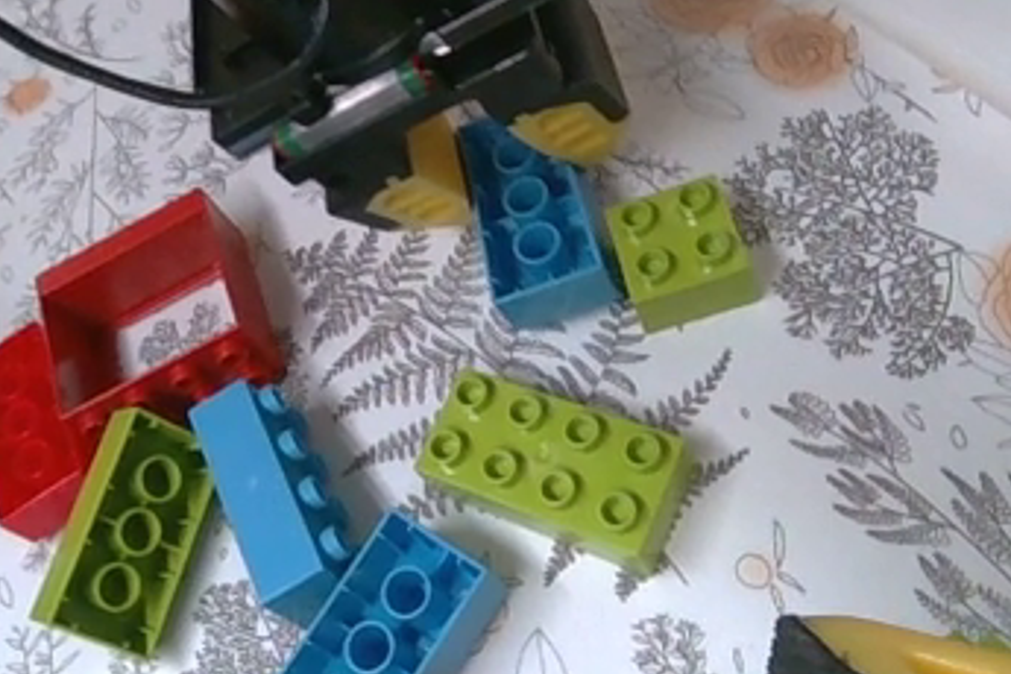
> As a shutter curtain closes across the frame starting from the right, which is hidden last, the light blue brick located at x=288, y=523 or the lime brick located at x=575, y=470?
the light blue brick
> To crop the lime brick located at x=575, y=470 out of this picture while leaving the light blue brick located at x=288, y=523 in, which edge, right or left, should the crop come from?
right
